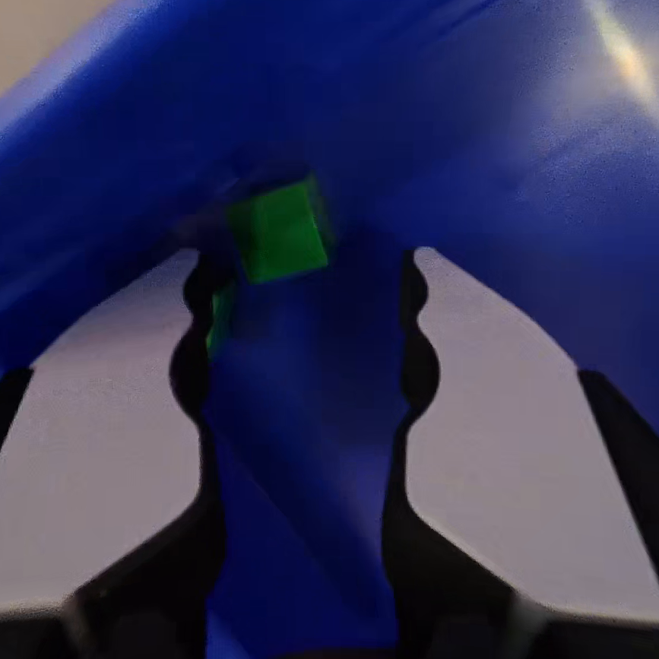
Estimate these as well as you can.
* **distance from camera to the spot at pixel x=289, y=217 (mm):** 146
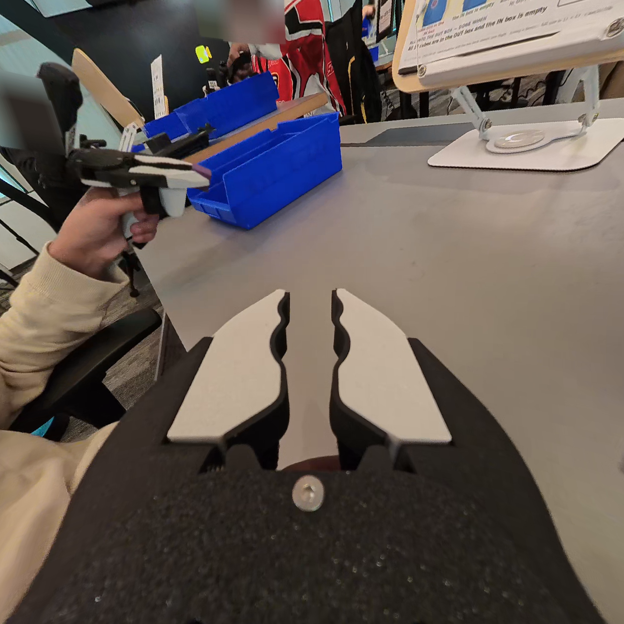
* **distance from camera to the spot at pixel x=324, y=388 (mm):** 214
